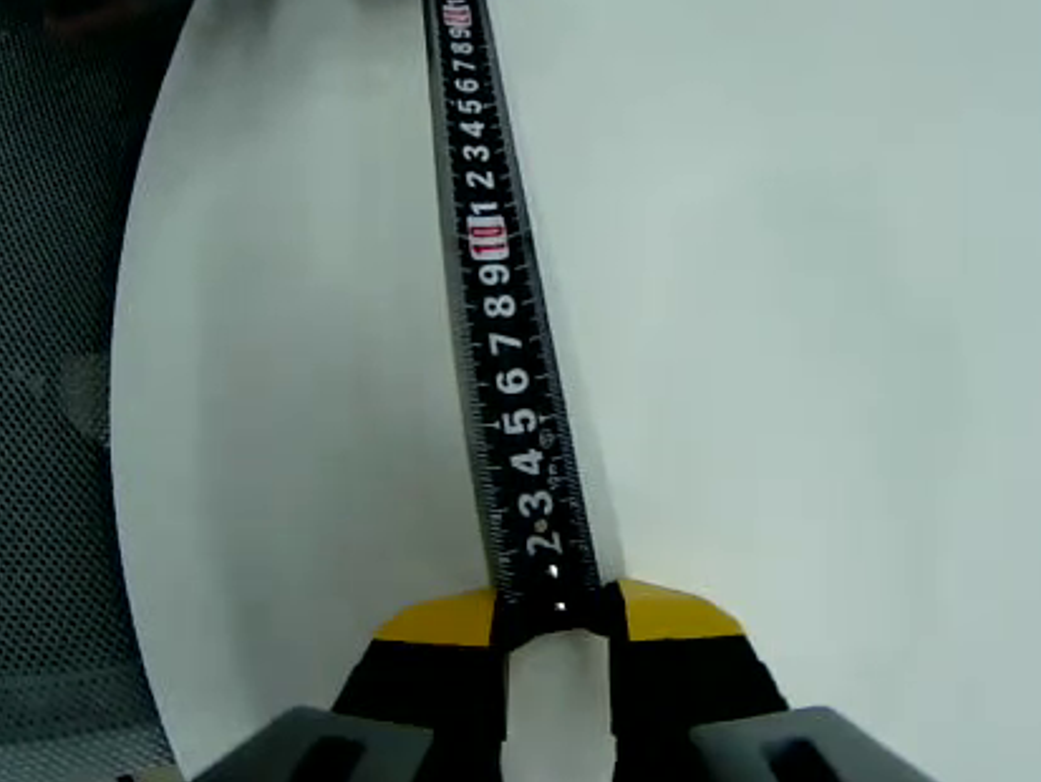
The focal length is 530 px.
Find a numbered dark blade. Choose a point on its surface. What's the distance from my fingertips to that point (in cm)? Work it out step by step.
Where the fingertips would meet: at (580, 577), depth ≈ 12.5 cm
Numbered dark blade: at (517, 430), depth ≈ 12.3 cm
Ahead = object depth − fingertip depth = 12.3 − 12.5 = -0.2 cm
Right of the fingertips ≈ -1.5 cm
Down from the fingertips ≈ -3.9 cm
Total distance = √(ahead² + right² + down²) = √((-0.2)² + (-1.5)² + (-3.9)²) = 4.2 cm
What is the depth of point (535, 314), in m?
0.132
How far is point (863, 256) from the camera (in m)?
0.150
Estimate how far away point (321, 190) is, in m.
0.163
